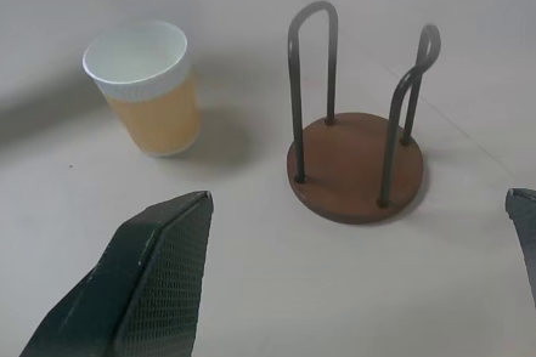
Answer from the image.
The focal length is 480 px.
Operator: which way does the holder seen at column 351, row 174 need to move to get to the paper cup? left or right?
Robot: left
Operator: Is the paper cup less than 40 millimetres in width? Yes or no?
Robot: no
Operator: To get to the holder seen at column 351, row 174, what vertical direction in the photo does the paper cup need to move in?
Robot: down
